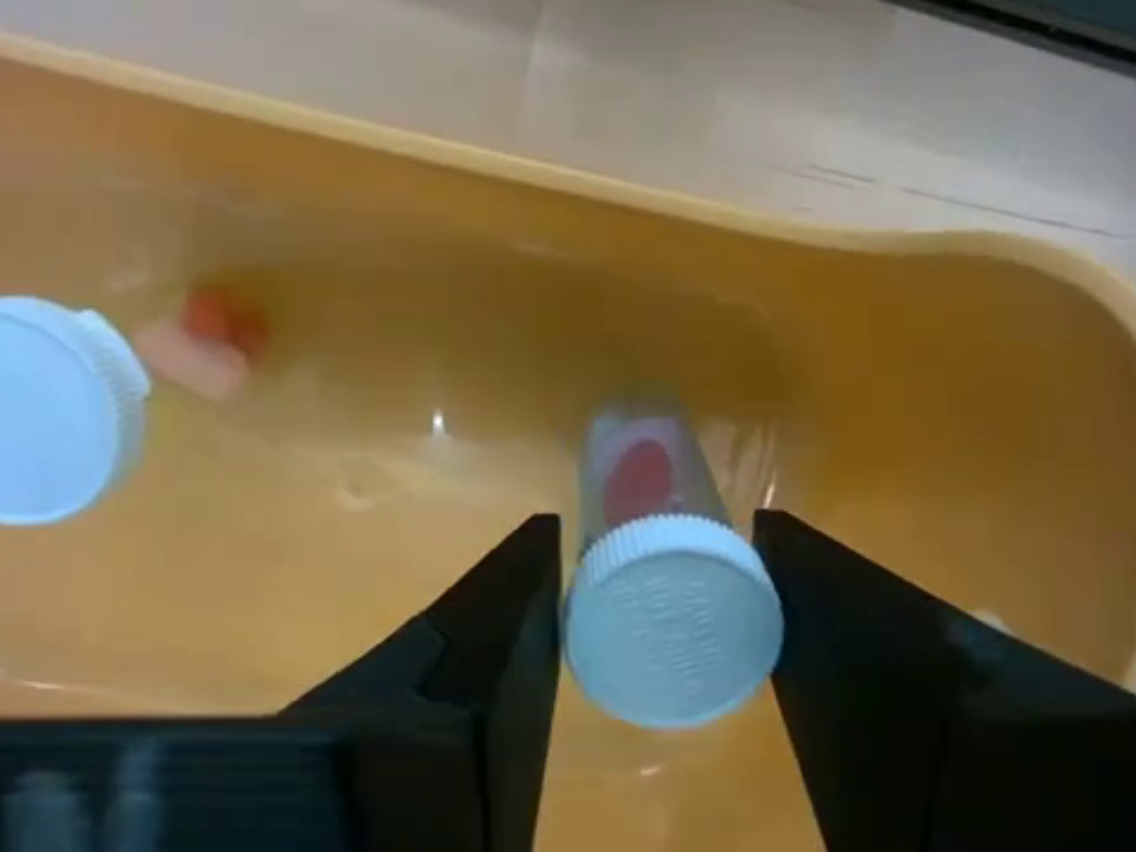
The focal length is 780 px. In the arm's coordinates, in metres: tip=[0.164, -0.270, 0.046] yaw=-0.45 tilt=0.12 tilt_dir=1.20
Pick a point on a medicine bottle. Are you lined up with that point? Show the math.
Medicine bottle: at (661, 590)
Spot straight below the gripper: (674, 555)
Offset right in the picture ≈ -0.003 m
Offset up in the picture ≈ 0.003 m
Picture right, in the arm's axes = (cos(yaw), sin(yaw)) = (cos(-0.45), sin(-0.45)) = (0.900, -0.435)
Picture up, in the arm's axes = (-sin(yaw), cos(yaw)) = (0.435, 0.900)
Move = offset right * picture right + offset up * picture up = -0.003 * (0.900, -0.435) + 0.003 * (0.435, 0.900) = (-0.001, 0.004) m
Goal = tip + move = (0.164, -0.270) + (-0.001, 0.004) = (0.163, -0.266) m
Length of the move = sqrt((-0.001)^2 + 0.004^2) = 0.004 m
Lined up (within 0.02 m)? 0.004 < 0.02, so yes
